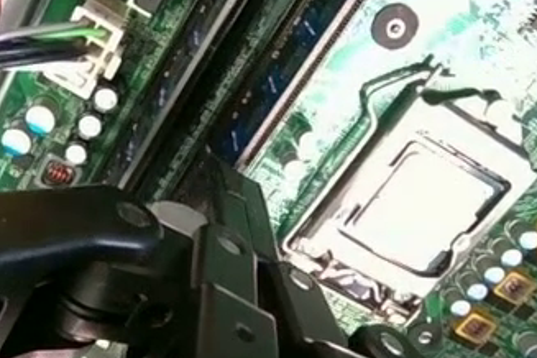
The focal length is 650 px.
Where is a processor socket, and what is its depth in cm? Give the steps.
Position in the image: (398, 219)
Opposite edges: (343, 292), (479, 121)
Span in the image = sqrt((479 - 343)^2 + (292 - 121)^2) = 218 px
Actual span ≈ 6.4 cm
Depth = focal length * actual span / span in the image = 650 * 6.4 / 218 = 19.1 cm
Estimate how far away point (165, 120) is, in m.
0.16
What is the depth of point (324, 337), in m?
0.11
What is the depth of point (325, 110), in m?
0.18
